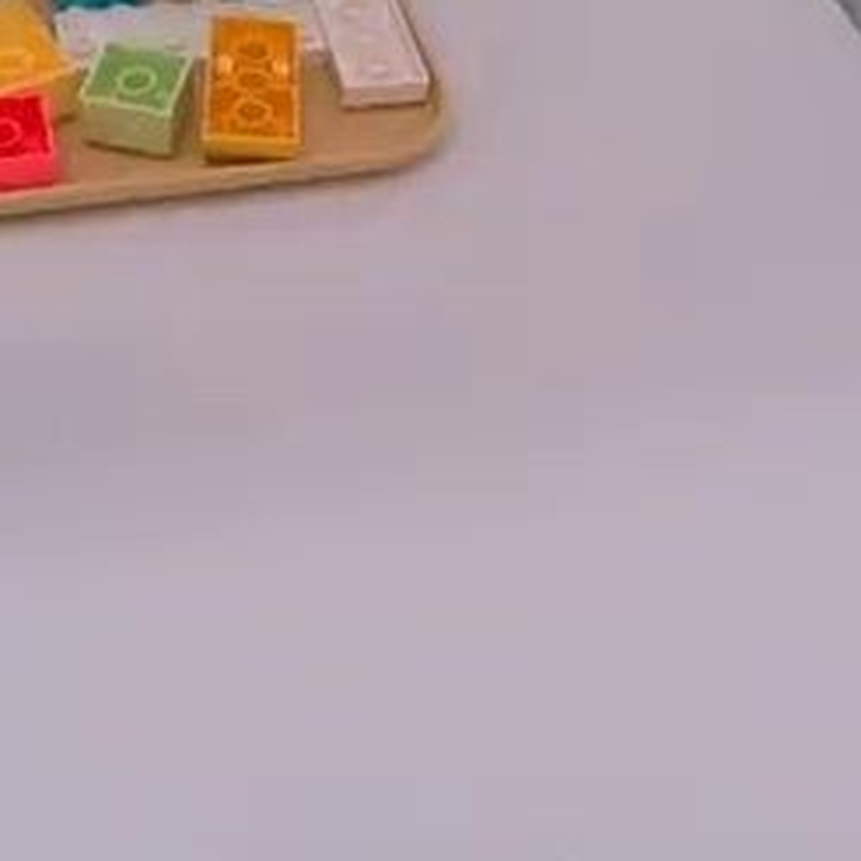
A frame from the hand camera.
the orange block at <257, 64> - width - 34 millimetres
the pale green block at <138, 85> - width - 35 millimetres
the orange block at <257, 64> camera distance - 480 millimetres
